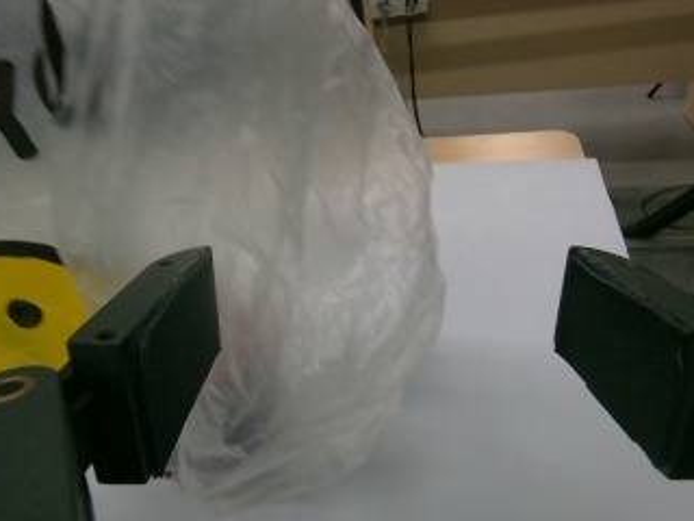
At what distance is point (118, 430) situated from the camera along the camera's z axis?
71 mm

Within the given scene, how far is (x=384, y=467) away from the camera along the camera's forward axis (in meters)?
0.222

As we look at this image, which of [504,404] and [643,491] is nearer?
[643,491]

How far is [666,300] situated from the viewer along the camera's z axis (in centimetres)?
7.5

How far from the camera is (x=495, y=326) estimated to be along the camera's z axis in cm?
27.8

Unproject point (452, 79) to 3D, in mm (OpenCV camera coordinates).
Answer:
(340, -583, 1503)

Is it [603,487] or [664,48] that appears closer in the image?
[603,487]

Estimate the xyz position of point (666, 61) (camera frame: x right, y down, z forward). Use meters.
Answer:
(0.930, -0.577, 1.330)

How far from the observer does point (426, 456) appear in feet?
0.729

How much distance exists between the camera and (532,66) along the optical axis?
1.421 meters

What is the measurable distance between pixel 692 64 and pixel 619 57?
20.4 cm

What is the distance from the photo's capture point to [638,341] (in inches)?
3.03

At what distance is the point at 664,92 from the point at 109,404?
8.525 ft

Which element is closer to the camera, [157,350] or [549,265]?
[157,350]

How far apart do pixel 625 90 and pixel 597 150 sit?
632mm

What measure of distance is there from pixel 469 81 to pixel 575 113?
0.838m

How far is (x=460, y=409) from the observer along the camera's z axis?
0.784ft
